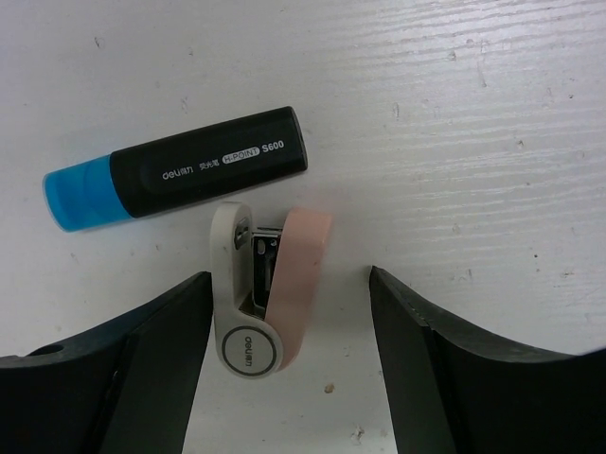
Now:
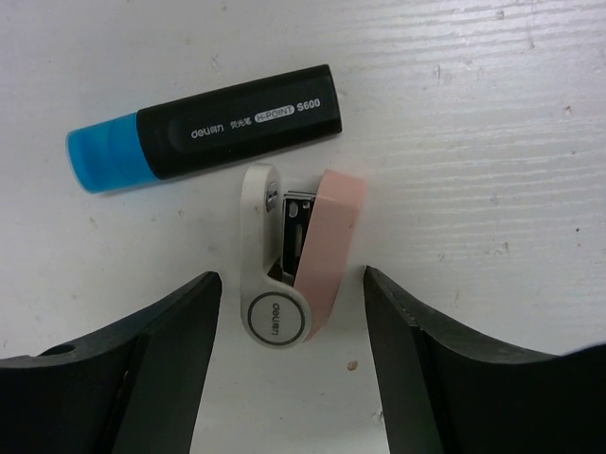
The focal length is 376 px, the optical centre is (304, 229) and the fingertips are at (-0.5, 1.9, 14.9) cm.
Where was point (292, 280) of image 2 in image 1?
[263, 313]
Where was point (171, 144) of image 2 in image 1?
[143, 185]
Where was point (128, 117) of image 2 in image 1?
[102, 159]
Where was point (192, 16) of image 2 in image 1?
[161, 61]
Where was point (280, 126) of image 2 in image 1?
[247, 166]
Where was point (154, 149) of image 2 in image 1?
[127, 190]
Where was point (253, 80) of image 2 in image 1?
[220, 122]
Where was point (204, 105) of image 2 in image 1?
[174, 148]
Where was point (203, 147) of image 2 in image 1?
[174, 187]
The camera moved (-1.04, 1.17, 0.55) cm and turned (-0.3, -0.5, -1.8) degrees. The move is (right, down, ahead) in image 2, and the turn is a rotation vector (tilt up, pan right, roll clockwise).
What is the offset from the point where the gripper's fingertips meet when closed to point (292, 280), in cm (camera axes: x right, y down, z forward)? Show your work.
In image 1: (263, 313)
Lens distortion: small
Without the rotation = (263, 313) rotated by (0.3, 0.5, 1.8) degrees = (264, 310)
Parallax in y = 310 - 280 = 30 px
Pixels from centre = 310 - 229 = 81 px
Depth = (focal length * move down - pixels from centre * move ahead) / parallax = (376 * 1.17 - 81 * 0.55) / 30 = (439.92 - 44.55) / 30 = 395.37 / 30 = 13.2 cm
Right of the camera = (x - centre x) * depth / focal length = (292 - 304) * 13.2 / 376 = -0.4 cm
Down from the camera = (y - centre y) * depth / focal length = (280 - 229) * 13.2 / 376 = 1.8 cm
From the fingertips = (right, down, depth) - fingertips = (-0.4, 1.8, 13.2) - (-0.5, 1.9, 14.9) = (0.1, -0.1, -1.7) cm
Between the fingers? maybe
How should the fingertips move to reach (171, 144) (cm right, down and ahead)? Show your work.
In image 1: (143, 185)
Lens distortion: small
Without the rotation = (143, 185) rotated by (0.3, 0.5, 1.8) degrees = (148, 178)
Parallax in y = 178 - 144 = 34 px
Pixels from centre = 178 - 229 = -51 px
Depth = (focal length * move down - pixels from centre * move ahead) / parallax = (376 * 1.17 - (-51) * 0.55) / 34 = (439.92 - (-28.05)) / 34 = 467.97 / 34 = 13.8 cm
Right of the camera = (x - centre x) * depth / focal length = (171 - 304) * 13.8 / 376 = -4.9 cm
Down from the camera = (y - centre y) * depth / focal length = (144 - 229) * 13.8 / 376 = -3.1 cm
From the fingertips = (right, down, depth) - fingertips = (-4.9, -3.1, 13.8) - (-0.5, 1.9, 14.9) = (-4.4, -5.0, -1.1) cm
Between the fingers? no
